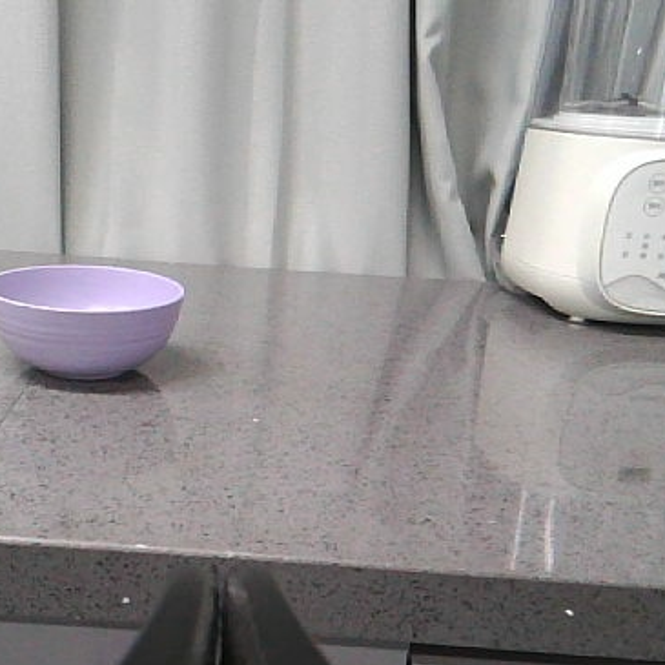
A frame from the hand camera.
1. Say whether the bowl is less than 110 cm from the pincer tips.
Yes
